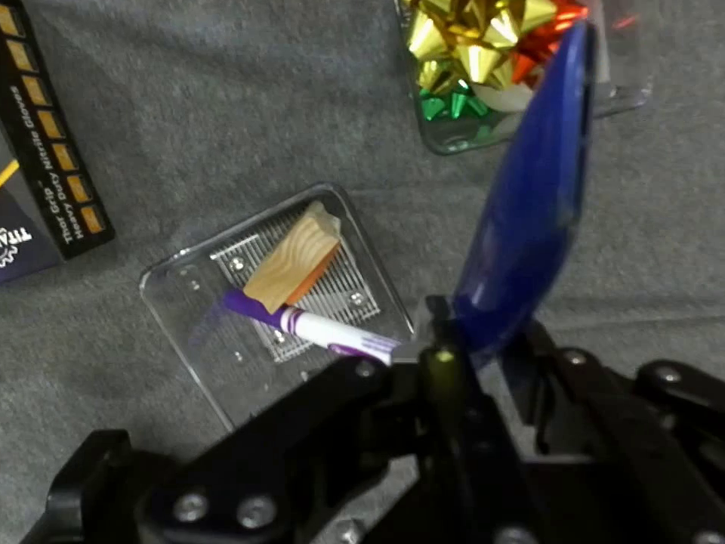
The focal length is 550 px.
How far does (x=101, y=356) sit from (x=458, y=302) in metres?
0.27

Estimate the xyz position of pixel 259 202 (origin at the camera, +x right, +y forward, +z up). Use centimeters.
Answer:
(-5.8, 31.5, 3.9)

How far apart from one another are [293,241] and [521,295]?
16.1 centimetres

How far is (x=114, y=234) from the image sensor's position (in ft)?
1.04

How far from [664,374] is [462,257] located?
20.6cm

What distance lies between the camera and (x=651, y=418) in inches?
3.82

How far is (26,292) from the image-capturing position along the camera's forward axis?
32.5 centimetres

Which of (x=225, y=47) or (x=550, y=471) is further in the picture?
(x=225, y=47)

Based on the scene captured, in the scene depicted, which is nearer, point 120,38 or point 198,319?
point 120,38

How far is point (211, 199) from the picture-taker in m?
0.31

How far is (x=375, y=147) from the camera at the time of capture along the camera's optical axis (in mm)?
306

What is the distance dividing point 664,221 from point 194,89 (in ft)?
0.90

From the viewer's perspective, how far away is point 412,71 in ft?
0.97

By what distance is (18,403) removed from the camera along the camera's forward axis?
342mm

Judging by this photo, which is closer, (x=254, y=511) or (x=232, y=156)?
(x=254, y=511)

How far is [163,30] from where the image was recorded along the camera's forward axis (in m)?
0.29

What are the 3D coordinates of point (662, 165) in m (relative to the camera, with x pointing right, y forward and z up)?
(0.170, 0.309, 0.060)
